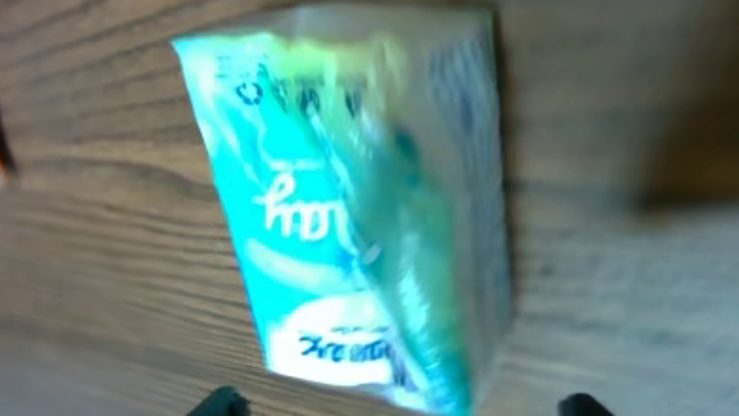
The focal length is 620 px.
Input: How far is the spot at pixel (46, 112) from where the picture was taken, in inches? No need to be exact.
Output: 7 inches
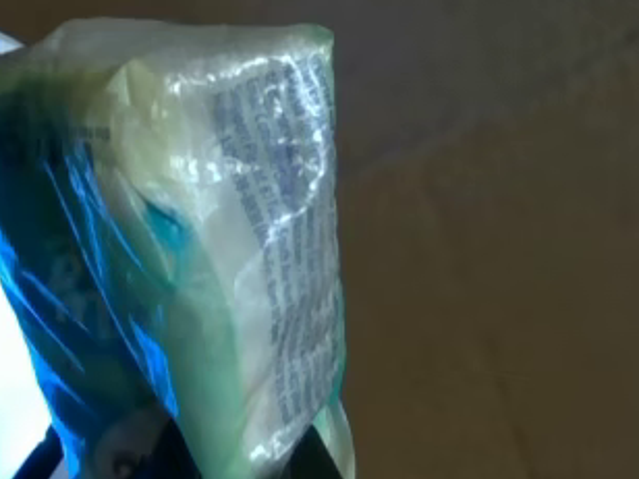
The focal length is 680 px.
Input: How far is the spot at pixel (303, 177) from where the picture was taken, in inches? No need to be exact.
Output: 3 inches
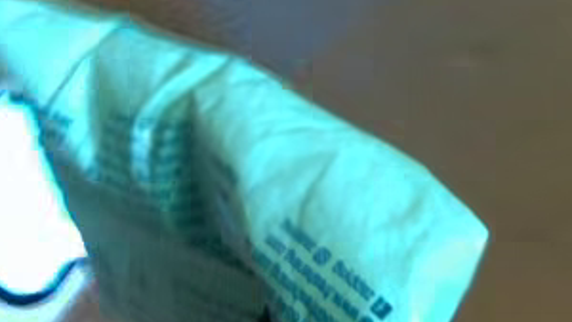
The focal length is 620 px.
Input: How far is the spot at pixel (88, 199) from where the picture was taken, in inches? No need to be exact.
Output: 5 inches
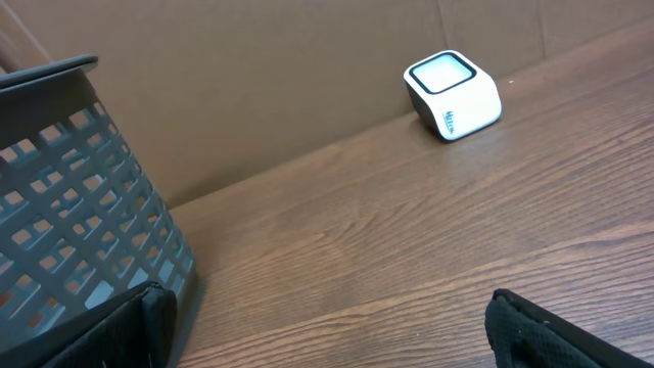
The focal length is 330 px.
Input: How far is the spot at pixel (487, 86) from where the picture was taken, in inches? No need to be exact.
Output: 17 inches
